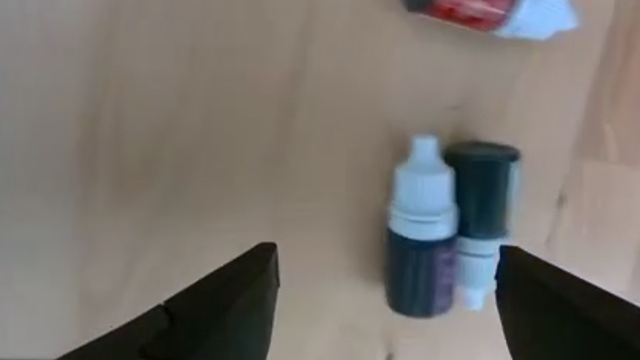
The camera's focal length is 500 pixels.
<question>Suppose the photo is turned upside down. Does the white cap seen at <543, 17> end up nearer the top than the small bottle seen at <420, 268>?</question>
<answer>No.</answer>
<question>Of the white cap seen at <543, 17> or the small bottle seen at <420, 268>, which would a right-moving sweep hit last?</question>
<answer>The white cap.</answer>
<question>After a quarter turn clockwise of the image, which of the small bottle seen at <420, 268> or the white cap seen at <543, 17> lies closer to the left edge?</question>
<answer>The small bottle.</answer>
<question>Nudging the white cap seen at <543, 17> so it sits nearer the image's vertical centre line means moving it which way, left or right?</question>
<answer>Left.</answer>
